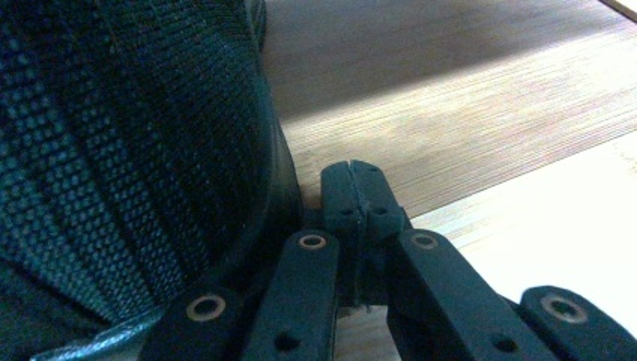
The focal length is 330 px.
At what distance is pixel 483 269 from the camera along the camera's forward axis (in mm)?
108

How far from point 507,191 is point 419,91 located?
0.059 m

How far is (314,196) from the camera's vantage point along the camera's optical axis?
0.112 m

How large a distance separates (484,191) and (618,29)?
141mm

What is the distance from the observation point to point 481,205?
12.1cm

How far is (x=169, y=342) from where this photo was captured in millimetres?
45

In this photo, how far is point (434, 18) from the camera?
0.596 feet

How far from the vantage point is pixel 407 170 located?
127mm

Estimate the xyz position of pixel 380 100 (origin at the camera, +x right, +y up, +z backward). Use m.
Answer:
(0.028, 0.037, -0.148)

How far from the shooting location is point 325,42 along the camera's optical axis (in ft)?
0.559

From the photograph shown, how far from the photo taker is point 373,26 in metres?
0.178

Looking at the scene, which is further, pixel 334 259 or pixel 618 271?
pixel 618 271

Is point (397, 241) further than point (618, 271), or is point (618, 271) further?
point (618, 271)

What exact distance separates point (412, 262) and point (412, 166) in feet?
0.238

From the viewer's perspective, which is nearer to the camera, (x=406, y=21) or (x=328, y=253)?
(x=328, y=253)

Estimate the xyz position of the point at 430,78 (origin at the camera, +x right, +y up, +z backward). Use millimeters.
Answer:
(53, 49, -155)

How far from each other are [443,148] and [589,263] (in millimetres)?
63

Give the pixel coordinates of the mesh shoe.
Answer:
[128,151]
